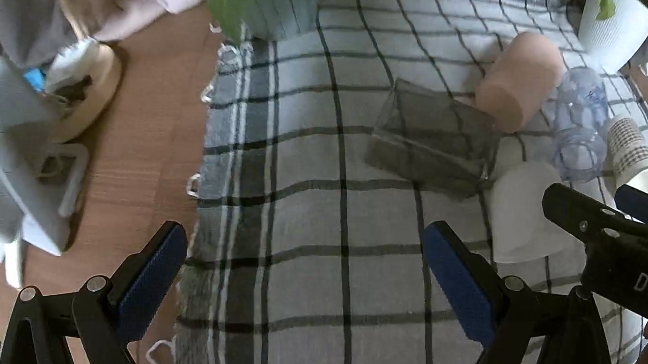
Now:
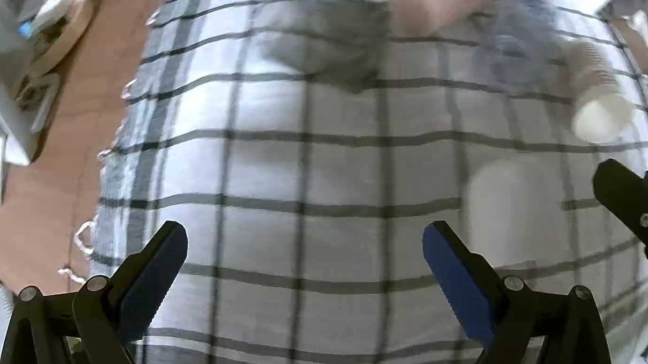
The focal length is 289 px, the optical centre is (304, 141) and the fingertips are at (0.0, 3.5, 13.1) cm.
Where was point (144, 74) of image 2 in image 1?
[213, 168]
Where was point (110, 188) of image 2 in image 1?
[193, 306]
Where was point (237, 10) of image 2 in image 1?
[318, 97]
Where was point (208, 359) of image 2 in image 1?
out of view
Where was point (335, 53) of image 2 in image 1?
[438, 157]
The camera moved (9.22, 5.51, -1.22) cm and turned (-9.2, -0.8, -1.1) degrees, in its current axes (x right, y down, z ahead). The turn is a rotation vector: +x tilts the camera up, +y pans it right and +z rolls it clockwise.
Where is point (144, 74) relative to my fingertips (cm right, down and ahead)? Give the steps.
Same point in image 1: (213, 168)
Lens distortion: too large to triangulate
Estimated depth ≈ 26.7 cm
Right of the camera ≈ -17.0 cm
Down from the camera ≈ -7.2 cm
Offset = (right, down, depth) − fingertips = (-17.0, -7.2, 26.7) − (0.0, 3.5, 13.1) = (-17.0, -10.7, 13.6) cm
Is that point where the fingertips would close? no
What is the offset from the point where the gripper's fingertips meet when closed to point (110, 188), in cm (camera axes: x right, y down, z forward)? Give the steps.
Same point in image 1: (193, 306)
Lens distortion: too large to triangulate
Estimated depth ≈ 22.1 cm
Right of the camera ≈ -18.0 cm
Down from the camera ≈ 4.3 cm
Offset = (right, down, depth) − fingertips = (-18.0, 4.3, 22.1) − (0.0, 3.5, 13.1) = (-18.0, 0.8, 9.0) cm
Is that point where the fingertips would close? no
